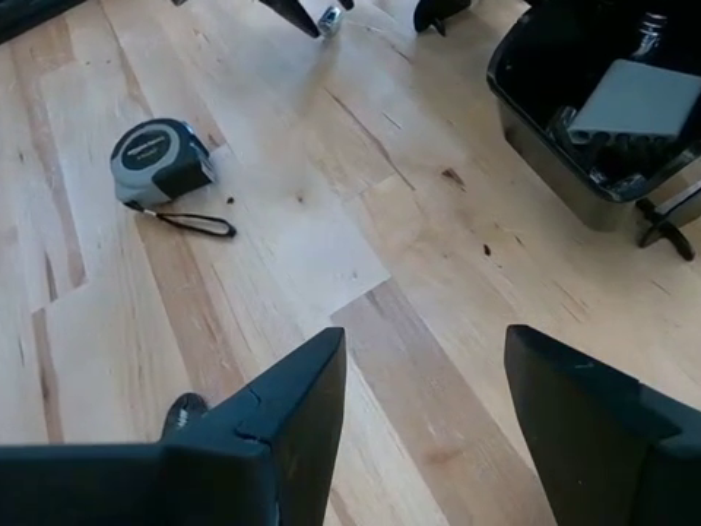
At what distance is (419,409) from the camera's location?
23.7cm

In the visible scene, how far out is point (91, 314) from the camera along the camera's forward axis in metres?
0.324

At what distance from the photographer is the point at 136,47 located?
18.97 inches

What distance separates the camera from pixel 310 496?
77 millimetres

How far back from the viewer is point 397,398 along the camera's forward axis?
0.797 ft

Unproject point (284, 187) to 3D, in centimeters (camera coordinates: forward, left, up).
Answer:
(33.7, 4.6, 5.3)

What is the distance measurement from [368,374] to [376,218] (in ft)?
0.333

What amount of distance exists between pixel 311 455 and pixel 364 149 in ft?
0.925

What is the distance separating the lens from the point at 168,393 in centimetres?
27.9

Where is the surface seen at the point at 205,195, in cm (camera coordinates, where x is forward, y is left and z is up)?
(35.2, 10.5, 4.9)

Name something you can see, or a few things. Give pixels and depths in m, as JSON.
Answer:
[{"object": "black bin", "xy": [552, 135], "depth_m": 0.198}]

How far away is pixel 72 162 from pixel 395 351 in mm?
329

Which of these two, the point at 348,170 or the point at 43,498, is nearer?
the point at 43,498

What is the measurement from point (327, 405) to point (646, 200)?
0.243 m

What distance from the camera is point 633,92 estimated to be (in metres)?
0.206

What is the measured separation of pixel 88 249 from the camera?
0.355m

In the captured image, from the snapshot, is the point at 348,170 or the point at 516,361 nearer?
the point at 516,361

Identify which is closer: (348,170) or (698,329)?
(698,329)
